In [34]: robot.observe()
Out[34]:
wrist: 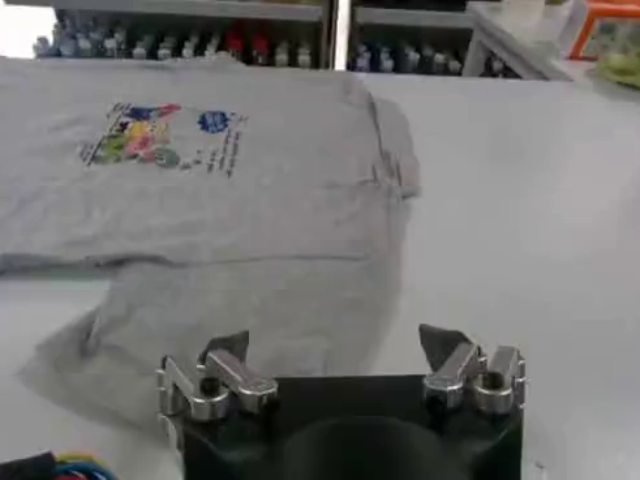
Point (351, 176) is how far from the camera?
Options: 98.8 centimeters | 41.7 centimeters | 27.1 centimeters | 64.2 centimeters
41.7 centimeters

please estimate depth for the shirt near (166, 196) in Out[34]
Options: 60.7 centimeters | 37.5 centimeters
37.5 centimeters

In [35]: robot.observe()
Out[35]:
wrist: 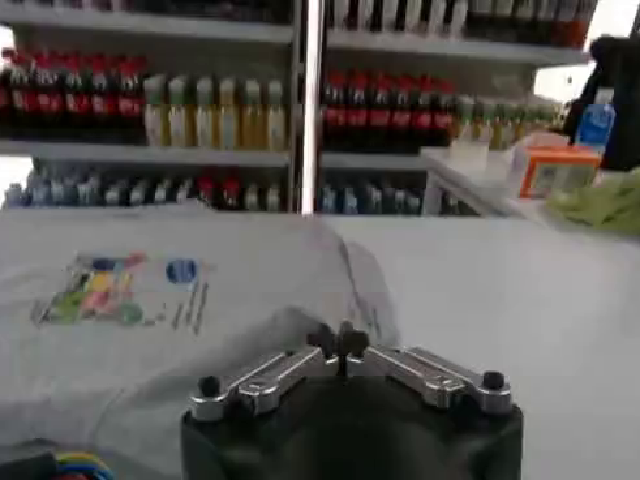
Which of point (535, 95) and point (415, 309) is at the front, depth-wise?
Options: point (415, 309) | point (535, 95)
point (415, 309)

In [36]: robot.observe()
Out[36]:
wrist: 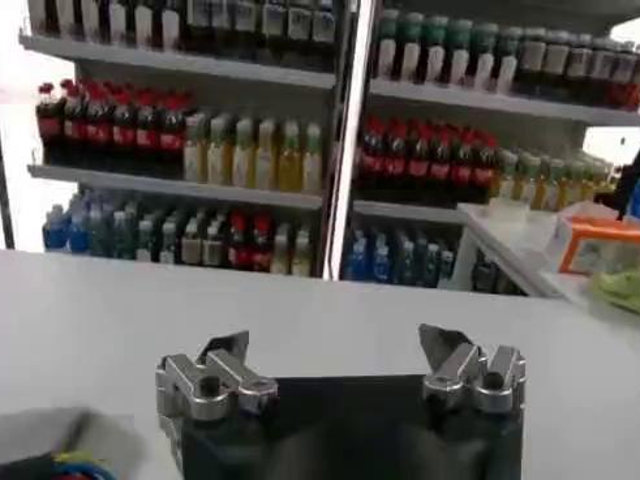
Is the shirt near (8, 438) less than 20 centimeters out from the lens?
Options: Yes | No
No

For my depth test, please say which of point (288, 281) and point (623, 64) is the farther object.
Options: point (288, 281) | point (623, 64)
point (623, 64)

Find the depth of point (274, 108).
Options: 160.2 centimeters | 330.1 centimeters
160.2 centimeters

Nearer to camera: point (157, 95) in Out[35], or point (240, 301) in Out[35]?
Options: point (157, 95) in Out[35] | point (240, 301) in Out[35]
point (240, 301) in Out[35]

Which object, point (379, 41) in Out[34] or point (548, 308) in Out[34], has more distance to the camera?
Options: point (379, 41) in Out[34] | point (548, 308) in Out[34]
point (379, 41) in Out[34]

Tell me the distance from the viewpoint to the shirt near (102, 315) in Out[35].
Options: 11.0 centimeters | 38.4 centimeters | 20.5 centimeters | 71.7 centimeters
38.4 centimeters

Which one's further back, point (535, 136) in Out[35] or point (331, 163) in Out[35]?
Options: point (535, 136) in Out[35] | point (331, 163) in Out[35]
point (331, 163) in Out[35]

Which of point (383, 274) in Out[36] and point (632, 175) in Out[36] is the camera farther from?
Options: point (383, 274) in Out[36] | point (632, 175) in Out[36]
point (383, 274) in Out[36]

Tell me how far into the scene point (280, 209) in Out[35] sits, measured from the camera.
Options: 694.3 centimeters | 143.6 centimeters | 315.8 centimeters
143.6 centimeters

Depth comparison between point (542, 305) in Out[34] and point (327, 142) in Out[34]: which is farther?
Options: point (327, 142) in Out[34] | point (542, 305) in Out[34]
point (327, 142) in Out[34]

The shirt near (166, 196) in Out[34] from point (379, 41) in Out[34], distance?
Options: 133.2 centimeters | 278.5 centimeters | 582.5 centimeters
133.2 centimeters

